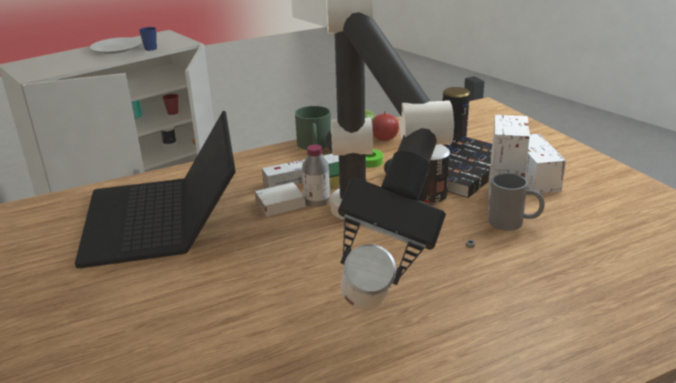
Which is the more faraway one, the box located at (544, 166) or the can located at (367, 276)?
a: the can b: the box
Answer: b: the box
depth from camera for the bottle located at (316, 178)
a: 3 ft b: 4 ft
Answer: b: 4 ft
Guess how far point (175, 45) is from the lens.
a: 9 ft b: 5 ft
Answer: a: 9 ft
Which is the more distant of point (532, 216) and point (610, 86)?
a: point (532, 216) b: point (610, 86)
Answer: b: point (610, 86)
closest to cam between point (315, 231) and point (643, 294)?
a: point (315, 231) b: point (643, 294)
Answer: b: point (643, 294)
Range to point (352, 133)? Answer in feet. Roughly is fine.
Answer: 4 ft
